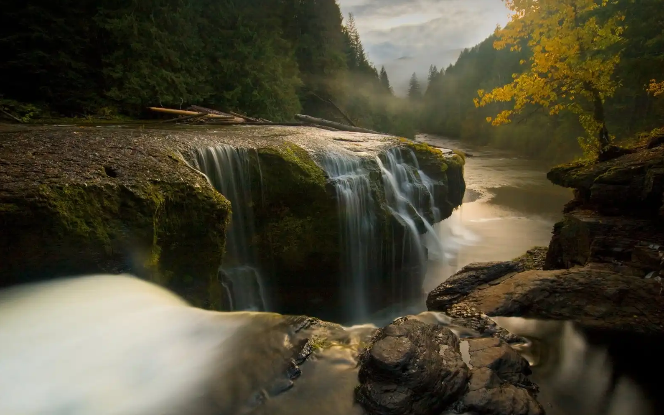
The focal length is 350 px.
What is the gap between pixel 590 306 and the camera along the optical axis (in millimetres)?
4979

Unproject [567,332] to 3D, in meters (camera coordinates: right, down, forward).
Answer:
(3.21, 1.70, 4.55)

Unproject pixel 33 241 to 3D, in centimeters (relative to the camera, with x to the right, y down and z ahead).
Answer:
(-311, 36, 372)

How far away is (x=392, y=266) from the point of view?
30.3 ft

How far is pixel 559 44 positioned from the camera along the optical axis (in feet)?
31.0

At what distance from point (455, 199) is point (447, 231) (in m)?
2.35

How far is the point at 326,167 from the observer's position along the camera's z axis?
8009mm

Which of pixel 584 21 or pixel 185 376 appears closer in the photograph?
pixel 185 376

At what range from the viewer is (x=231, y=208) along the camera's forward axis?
597cm

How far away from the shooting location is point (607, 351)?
416cm

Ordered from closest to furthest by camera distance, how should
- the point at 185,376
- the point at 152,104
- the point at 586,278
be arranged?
the point at 185,376, the point at 586,278, the point at 152,104

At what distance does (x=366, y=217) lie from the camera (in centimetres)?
850

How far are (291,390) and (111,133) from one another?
20.3ft

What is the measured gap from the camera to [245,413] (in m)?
2.77

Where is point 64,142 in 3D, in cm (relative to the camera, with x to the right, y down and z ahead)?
(-401, -97, 540)

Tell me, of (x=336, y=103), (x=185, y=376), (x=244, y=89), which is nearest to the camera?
(x=185, y=376)

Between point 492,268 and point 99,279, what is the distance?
6866mm

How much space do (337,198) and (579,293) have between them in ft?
15.6

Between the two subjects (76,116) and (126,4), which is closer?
(76,116)

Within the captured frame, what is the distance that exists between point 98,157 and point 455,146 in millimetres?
51292

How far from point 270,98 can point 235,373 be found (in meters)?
16.8

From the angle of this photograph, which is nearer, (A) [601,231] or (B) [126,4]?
(A) [601,231]

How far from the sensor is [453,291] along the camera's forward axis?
6634mm
